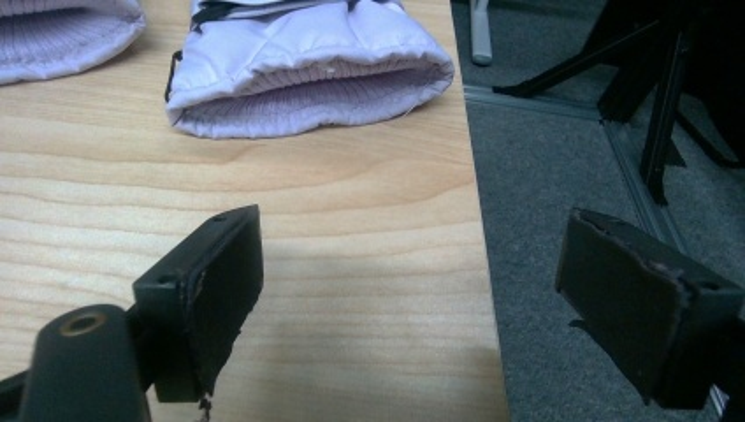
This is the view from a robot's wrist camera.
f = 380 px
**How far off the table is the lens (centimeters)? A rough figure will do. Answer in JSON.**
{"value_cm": 11}

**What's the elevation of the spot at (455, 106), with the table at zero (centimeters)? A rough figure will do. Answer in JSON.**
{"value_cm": 0}

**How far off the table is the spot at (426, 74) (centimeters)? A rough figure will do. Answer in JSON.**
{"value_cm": 2}

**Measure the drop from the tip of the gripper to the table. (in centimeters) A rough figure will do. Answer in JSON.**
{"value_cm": 2}

